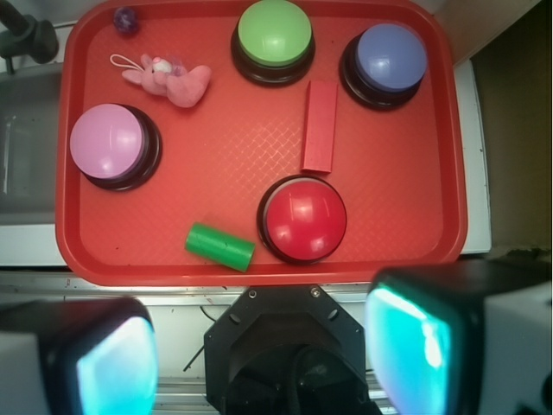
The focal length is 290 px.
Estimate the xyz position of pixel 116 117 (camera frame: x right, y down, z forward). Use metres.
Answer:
(-0.134, -0.087, 0.255)

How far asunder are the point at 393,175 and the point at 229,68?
206mm

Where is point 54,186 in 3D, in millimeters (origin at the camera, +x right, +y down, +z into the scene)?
(-219, -27, 289)

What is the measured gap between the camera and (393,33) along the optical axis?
0.268 m

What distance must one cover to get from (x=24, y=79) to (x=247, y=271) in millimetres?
330

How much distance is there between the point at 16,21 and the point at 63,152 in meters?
0.145

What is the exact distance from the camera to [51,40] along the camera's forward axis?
28.6 centimetres

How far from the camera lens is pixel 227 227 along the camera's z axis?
287mm

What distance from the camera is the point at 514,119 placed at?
0.867 feet

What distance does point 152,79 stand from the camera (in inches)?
10.42

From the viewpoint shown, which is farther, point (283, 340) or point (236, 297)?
point (236, 297)

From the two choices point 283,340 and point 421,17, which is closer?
point 283,340

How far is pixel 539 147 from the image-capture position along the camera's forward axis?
23.7cm

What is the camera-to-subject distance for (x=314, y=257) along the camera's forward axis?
261 millimetres

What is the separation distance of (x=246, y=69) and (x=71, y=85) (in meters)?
0.183

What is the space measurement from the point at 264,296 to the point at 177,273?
0.087 metres

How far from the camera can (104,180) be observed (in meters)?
0.262

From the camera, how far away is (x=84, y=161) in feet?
0.832

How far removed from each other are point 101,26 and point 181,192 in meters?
0.207

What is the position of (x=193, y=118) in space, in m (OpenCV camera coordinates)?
(-0.071, -0.096, 0.292)
